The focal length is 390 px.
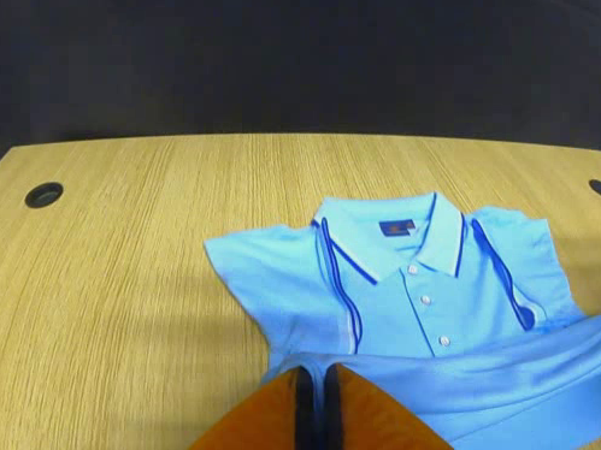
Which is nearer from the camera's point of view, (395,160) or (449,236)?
(449,236)

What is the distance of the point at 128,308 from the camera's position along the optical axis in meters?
0.317

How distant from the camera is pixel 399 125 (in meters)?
0.566

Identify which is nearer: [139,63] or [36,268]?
[36,268]

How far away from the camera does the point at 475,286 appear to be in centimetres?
34.7

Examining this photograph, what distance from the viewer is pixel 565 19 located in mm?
392

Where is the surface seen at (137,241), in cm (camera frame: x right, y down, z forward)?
(-17.3, 2.0, 38.4)

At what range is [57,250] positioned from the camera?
36.3 centimetres

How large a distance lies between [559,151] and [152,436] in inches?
31.23

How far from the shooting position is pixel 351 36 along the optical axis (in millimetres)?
442

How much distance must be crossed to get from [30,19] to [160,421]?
1.838 feet

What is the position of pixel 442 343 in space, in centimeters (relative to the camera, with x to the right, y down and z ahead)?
(11.9, 11.5, 29.7)

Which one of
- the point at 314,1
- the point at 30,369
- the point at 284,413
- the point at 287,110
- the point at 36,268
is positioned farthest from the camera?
the point at 287,110

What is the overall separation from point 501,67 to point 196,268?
52.1cm

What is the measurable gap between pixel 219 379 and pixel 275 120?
417 mm

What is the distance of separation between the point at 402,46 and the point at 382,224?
27.9 centimetres

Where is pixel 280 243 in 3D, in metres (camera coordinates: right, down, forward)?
(-0.020, 0.021, 0.377)

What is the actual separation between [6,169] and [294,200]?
0.471 metres

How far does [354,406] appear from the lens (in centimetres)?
11.4

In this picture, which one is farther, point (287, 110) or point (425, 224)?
point (287, 110)

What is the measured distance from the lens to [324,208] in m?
0.421

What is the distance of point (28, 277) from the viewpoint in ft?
1.083

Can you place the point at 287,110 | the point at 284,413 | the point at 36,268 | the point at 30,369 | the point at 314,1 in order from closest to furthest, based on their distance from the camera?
the point at 284,413 < the point at 30,369 < the point at 36,268 < the point at 314,1 < the point at 287,110
